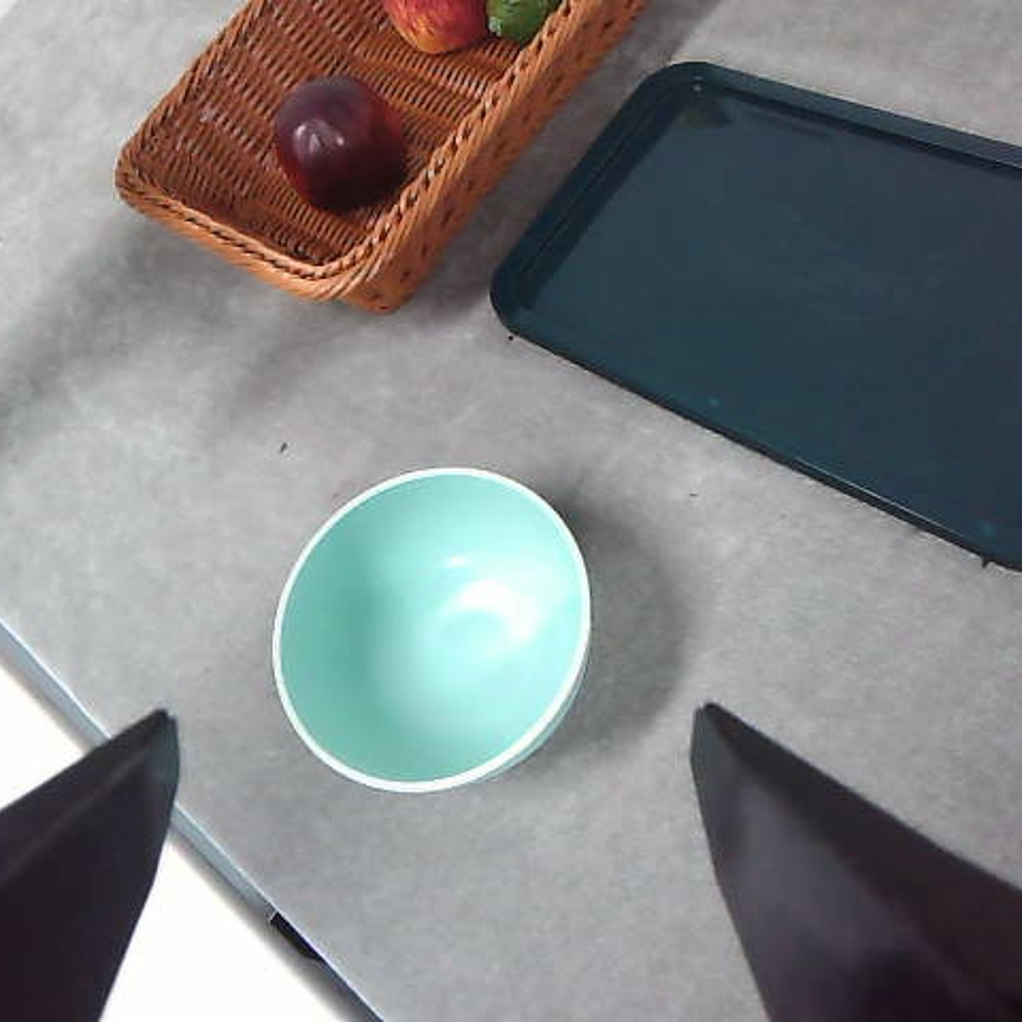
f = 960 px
check: width of the plum at pixel (337,137) < 3 cm?
no
Could you work out the distance between the basket at pixel (439,160) and the plum at pixel (337,137)?
7.1 cm
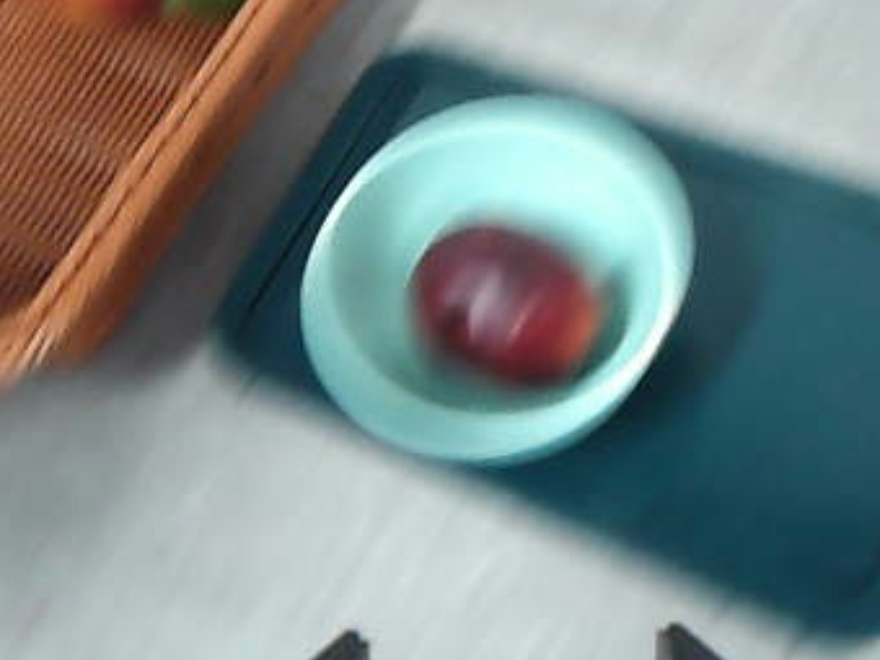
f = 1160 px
check: width of the small dark purple plum at pixel (506,301) < 10 cm?
yes
